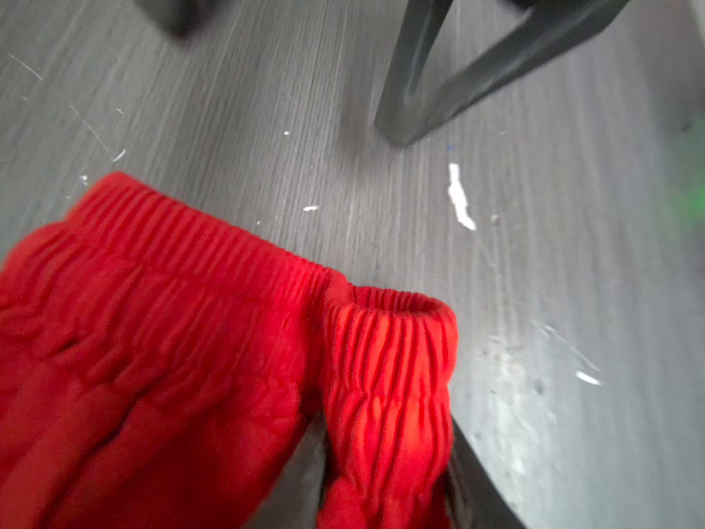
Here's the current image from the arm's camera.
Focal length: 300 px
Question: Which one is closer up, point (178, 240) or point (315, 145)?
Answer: Point (178, 240).

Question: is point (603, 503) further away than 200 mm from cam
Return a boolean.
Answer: False

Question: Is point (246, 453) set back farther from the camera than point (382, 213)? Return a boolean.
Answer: False

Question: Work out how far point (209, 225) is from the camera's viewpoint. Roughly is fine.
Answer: 116 mm.

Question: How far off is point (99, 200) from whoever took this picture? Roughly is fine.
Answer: 114 mm.

